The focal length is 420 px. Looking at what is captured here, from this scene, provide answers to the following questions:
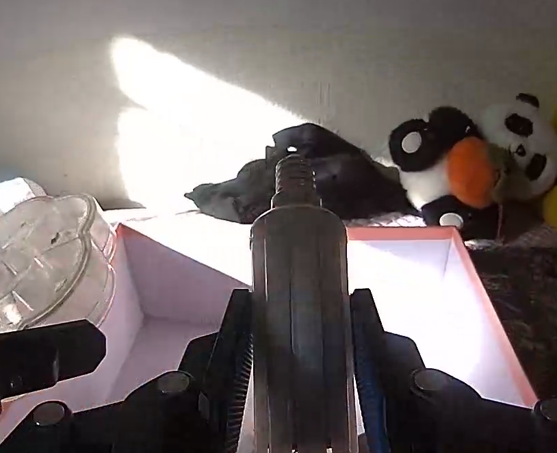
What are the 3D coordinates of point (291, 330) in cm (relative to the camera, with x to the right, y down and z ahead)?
(0.4, 2.9, 11.4)

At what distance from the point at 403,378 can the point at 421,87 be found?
0.75 m

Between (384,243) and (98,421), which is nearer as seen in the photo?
(98,421)

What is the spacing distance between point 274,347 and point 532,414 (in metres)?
0.07

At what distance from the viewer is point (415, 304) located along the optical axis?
1.464ft

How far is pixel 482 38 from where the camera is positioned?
0.68 m

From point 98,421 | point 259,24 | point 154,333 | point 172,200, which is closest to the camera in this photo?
point 98,421

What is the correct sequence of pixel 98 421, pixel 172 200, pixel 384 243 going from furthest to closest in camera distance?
pixel 172 200
pixel 384 243
pixel 98 421

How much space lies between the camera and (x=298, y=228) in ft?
0.42

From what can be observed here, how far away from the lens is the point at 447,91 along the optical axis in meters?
0.73

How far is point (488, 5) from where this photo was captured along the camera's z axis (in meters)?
0.64

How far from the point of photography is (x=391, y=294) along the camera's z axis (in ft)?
1.45

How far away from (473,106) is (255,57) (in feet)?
1.43

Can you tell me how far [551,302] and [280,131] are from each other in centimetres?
55.9

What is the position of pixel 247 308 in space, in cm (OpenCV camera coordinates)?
(-0.9, 2.4, 12.1)

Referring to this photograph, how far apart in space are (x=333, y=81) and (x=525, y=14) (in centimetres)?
41.7

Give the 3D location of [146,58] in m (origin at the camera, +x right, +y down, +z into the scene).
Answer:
(-0.254, -0.313, 0.725)

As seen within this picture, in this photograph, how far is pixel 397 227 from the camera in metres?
0.40

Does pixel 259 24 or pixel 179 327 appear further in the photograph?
pixel 259 24

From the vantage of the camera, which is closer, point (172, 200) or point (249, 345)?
point (249, 345)

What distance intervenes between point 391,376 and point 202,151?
765 mm

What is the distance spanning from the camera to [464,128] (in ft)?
1.99

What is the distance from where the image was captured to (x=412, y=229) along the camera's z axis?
40.4 cm
